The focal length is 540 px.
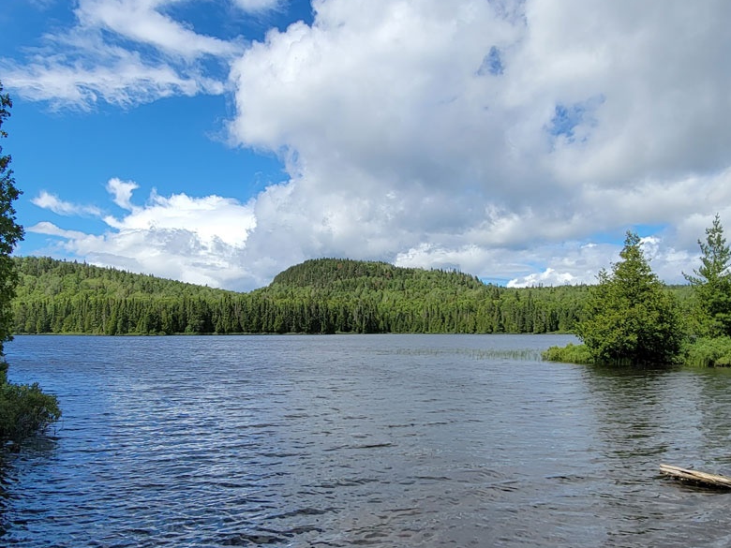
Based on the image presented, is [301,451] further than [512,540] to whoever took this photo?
Yes

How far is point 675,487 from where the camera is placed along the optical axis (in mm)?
16898

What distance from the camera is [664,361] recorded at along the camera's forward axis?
60.3 meters

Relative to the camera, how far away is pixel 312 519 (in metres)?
14.4

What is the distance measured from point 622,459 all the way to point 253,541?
47.3 feet

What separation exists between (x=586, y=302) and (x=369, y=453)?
46.9m

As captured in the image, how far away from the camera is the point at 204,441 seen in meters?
24.1

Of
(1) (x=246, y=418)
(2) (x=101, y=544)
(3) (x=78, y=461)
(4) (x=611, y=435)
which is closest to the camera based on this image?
(2) (x=101, y=544)

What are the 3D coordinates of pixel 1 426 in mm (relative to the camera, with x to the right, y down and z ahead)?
(-15263, 6396, 22398)

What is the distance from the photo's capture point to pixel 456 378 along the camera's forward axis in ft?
164

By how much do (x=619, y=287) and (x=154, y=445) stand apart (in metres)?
51.0

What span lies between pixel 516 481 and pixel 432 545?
20.5 ft

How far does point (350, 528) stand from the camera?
13.7 meters

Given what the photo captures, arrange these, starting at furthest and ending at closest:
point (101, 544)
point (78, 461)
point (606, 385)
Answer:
point (606, 385), point (78, 461), point (101, 544)

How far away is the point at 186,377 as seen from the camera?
51592 millimetres

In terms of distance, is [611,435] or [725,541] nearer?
[725,541]

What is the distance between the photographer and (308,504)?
51.0 feet

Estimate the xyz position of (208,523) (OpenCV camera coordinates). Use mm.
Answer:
(-4118, 6516, 14131)

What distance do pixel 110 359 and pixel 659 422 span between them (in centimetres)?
6966

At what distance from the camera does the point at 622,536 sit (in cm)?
1315

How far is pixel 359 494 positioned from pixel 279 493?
2461mm

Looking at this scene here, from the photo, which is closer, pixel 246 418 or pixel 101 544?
pixel 101 544

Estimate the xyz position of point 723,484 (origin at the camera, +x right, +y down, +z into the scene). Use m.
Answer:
(10.63, 6.27, 16.46)
